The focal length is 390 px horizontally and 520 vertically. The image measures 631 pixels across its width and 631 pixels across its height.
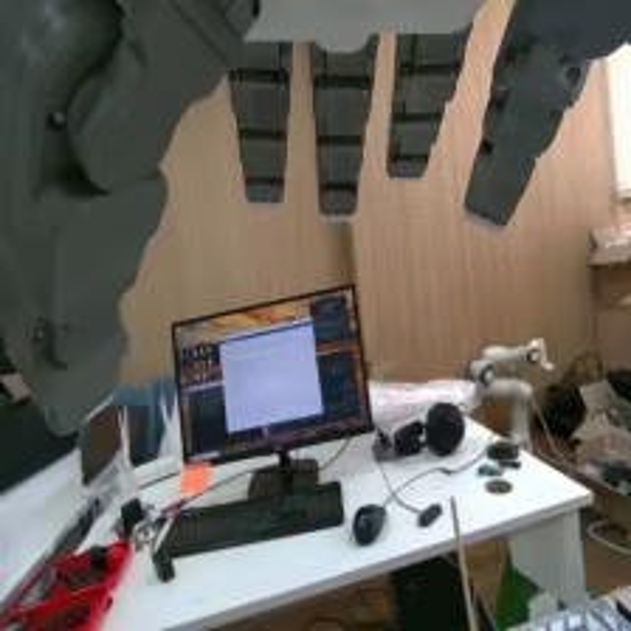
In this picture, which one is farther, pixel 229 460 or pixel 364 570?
pixel 229 460

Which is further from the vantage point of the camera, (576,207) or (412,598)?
(576,207)

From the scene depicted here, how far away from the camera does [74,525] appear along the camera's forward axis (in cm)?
115.0

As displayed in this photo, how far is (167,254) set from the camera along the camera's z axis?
2555mm

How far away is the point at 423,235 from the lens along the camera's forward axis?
8.617 ft

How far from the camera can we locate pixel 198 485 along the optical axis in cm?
102.3

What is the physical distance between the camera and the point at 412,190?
261.7 cm

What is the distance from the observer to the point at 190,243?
2575 mm

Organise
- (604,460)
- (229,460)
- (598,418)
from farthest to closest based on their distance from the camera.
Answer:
(598,418), (604,460), (229,460)

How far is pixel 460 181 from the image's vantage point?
2674 millimetres

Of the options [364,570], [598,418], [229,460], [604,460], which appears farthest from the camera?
[598,418]

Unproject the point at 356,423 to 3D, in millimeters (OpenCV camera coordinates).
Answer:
(101, 227, 1061)

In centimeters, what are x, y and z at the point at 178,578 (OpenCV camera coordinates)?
(-28.9, 41.0, 78.8)

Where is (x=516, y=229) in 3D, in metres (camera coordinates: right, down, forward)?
(1.413, -0.457, 2.750)

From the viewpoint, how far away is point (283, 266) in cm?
266.4

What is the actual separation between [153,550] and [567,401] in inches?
114.15

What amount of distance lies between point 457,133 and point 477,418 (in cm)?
153.8

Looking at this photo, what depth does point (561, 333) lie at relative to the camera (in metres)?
2.836

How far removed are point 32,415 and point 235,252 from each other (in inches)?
65.26

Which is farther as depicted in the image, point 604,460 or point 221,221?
point 221,221

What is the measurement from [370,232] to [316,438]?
1685 mm

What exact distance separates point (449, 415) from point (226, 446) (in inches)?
24.18

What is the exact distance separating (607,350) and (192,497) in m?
3.028
